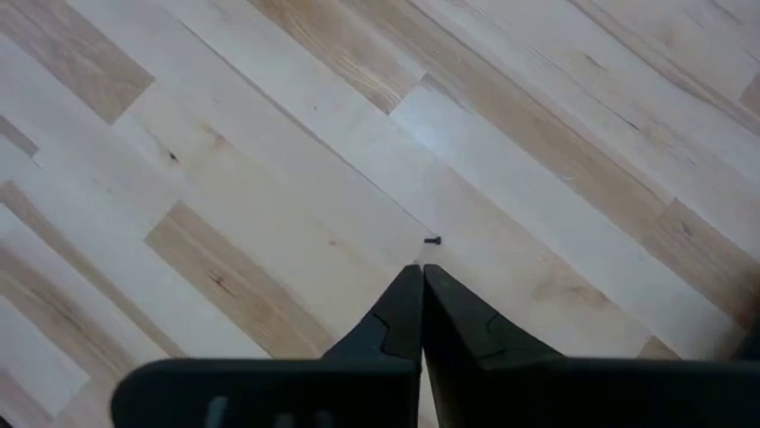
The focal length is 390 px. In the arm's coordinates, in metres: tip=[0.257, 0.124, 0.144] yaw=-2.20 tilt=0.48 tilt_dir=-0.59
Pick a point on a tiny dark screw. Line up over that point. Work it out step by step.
Tiny dark screw: at (430, 240)
Spot straight below the gripper: (409, 271)
Offset right in the picture ≈ 0.013 m
Offset up in the picture ≈ 0.021 m
Picture right, in the arm's axes = (cos(yaw), sin(yaw)) = (cos(-2.20), sin(-2.20)) = (-0.589, -0.808)
Picture up, in the arm's axes = (-sin(yaw), cos(yaw)) = (0.808, -0.589)
Move = offset right · picture right + offset up · picture up = 0.013 · (-0.589, -0.808) + 0.021 · (0.808, -0.589) = (0.009, -0.023) m
Target = tip + move = (0.257, 0.124) + (0.009, -0.023) = (0.266, 0.101) m
Distance to move = √(0.009² + (-0.023)²) = 0.025 m
Lined up to begin with (within 0.02 m)? 0.025 ≥ 0.02, so no
